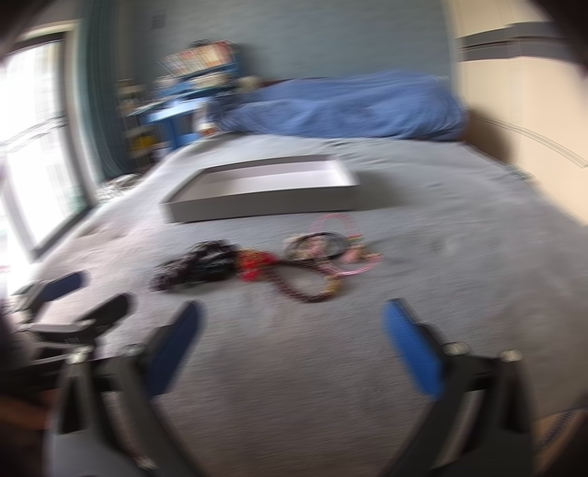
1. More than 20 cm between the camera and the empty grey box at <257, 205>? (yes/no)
Yes.
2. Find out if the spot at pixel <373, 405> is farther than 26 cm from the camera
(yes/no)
No.
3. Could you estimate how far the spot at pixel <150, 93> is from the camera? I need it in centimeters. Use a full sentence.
The spot at pixel <150, 93> is at a depth of 156.5 cm.
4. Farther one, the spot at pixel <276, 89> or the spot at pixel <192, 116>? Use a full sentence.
Looking at the spot at pixel <276, 89> and the spot at pixel <192, 116>, the one further back is the spot at pixel <192, 116>.
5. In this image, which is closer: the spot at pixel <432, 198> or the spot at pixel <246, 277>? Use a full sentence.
When the spot at pixel <432, 198> and the spot at pixel <246, 277> are compared by distance to the camera, the closer is the spot at pixel <246, 277>.
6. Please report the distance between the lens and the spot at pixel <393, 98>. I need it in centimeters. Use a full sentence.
From the lens, the spot at pixel <393, 98> is about 85.7 cm away.
